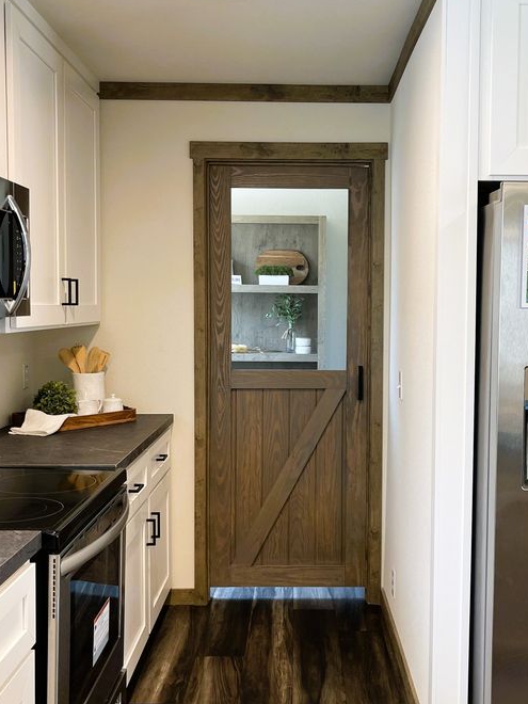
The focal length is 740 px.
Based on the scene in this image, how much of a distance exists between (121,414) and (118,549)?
100cm

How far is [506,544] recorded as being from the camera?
214 cm

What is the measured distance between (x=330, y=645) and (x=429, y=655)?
998 millimetres

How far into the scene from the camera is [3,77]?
239 cm

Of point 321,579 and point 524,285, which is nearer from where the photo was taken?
point 524,285

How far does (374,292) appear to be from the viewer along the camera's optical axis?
359 centimetres

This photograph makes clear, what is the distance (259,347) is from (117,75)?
1422 mm

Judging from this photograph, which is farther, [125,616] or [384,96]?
[384,96]

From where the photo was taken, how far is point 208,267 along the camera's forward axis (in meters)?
3.67

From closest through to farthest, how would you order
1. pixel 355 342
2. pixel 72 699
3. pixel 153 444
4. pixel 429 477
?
pixel 72 699 < pixel 429 477 < pixel 153 444 < pixel 355 342

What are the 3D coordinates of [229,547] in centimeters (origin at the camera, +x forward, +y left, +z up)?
(377, 17, -98)

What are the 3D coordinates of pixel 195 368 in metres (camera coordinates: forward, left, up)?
(3.64, 0.33, -0.08)

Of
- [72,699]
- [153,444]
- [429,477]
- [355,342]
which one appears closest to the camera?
[72,699]

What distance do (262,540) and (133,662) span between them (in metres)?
1.11

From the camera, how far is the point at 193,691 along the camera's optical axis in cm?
285

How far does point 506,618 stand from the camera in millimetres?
2150

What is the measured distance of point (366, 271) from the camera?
3.65 m

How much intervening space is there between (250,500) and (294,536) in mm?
289

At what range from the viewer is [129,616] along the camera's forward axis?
271cm

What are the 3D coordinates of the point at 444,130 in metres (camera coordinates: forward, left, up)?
(2.17, -0.53, 0.65)

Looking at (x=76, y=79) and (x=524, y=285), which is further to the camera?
(x=76, y=79)

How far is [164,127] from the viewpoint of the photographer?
3.59 m

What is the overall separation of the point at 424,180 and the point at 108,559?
5.24ft
